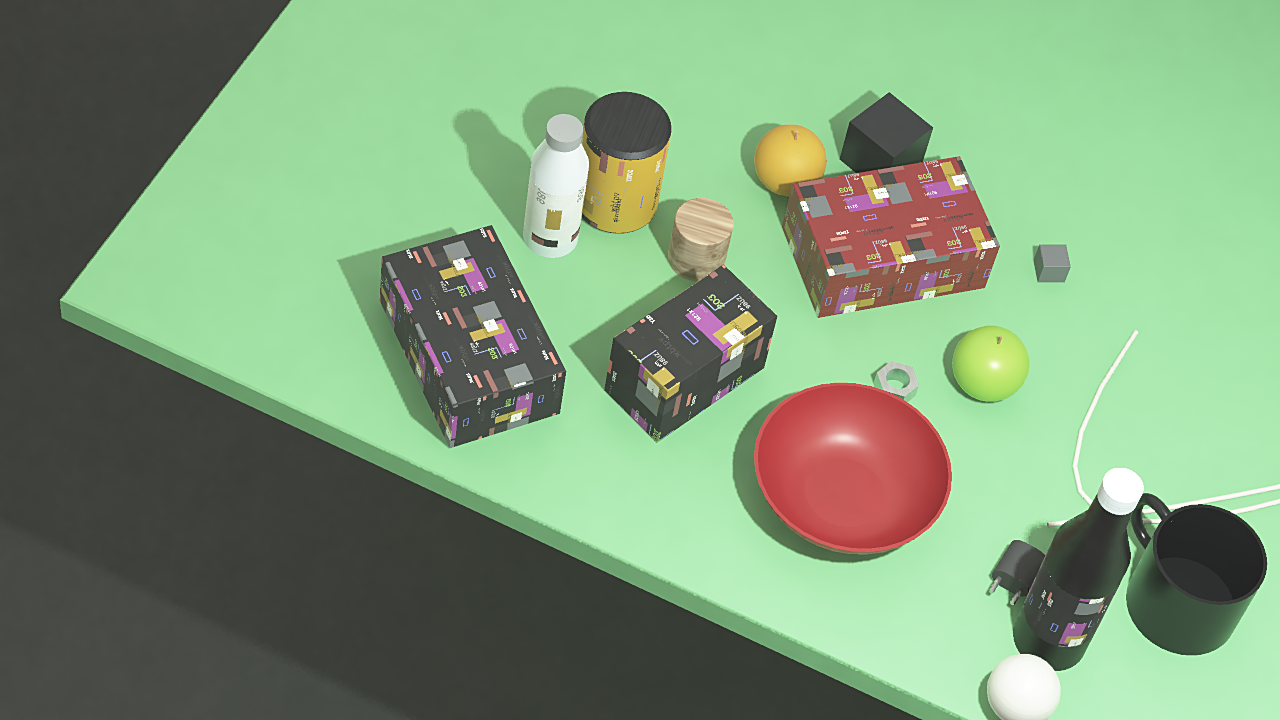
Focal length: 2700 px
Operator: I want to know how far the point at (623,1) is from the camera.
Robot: ~8.2 ft
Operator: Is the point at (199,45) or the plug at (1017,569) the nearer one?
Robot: the plug at (1017,569)
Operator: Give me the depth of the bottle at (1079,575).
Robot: ~6.6 ft
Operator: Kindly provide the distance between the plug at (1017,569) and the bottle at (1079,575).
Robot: ~0.5 ft
